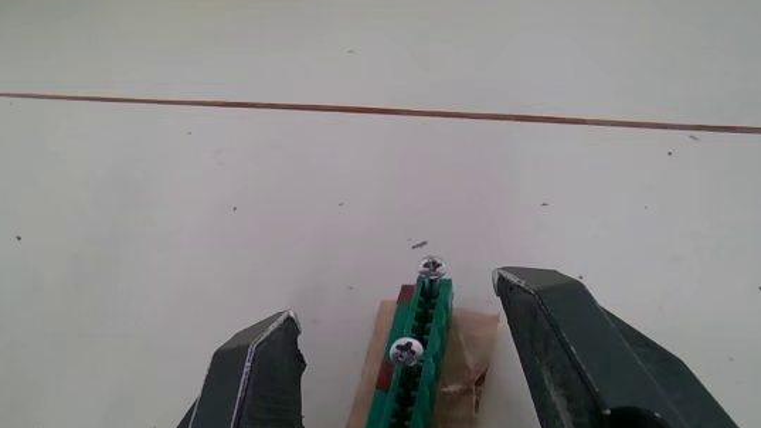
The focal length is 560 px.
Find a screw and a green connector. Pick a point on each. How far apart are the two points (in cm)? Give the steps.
Screw: pixel (406, 353), depth ≈ 10.8 cm
Green connector: pixel (400, 417), depth ≈ 10.4 cm
Offset in the image plane ≈ 1.1 cm
Depth offset = 10.8 − 10.4 = 0.4 cm
Straight-line distance = √(offset in the image plane² + depth offset²) = √(1.1² + 0.4²) = 1.2 cm
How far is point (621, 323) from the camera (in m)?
0.07
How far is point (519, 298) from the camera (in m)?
0.10
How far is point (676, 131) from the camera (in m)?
0.16
